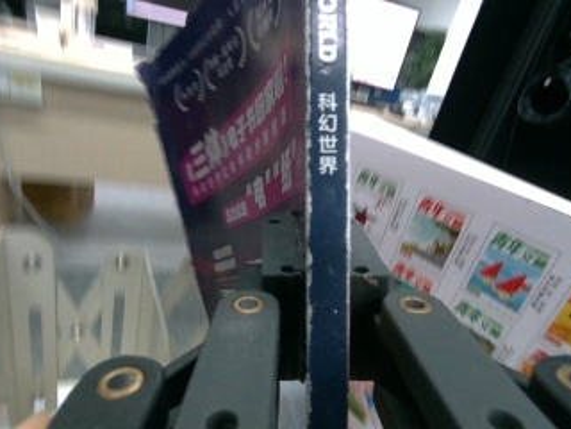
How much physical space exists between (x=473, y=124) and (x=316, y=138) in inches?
57.33

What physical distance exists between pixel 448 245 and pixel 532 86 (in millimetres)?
1301

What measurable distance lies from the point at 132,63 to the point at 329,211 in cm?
152.2

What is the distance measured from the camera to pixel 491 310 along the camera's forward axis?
0.547ft

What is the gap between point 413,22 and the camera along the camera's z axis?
172.6 centimetres

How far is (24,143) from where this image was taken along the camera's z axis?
1.241m

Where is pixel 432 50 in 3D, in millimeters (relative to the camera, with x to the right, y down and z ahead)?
(1134, -1262, 3005)

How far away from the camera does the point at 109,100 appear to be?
1.259m

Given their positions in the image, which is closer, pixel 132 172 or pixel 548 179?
pixel 548 179

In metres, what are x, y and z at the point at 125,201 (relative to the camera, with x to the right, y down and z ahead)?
(-0.847, -0.071, 2.027)

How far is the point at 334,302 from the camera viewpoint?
0.225 ft

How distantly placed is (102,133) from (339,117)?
1412 mm

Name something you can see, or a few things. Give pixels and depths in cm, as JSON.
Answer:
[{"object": "magazine", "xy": [327, 179], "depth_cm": 6.9}]

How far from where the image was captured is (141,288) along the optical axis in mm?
244

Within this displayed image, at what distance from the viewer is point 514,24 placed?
119.4 centimetres

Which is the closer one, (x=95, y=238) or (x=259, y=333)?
(x=259, y=333)

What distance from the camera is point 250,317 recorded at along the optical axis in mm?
70

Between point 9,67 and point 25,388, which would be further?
point 9,67
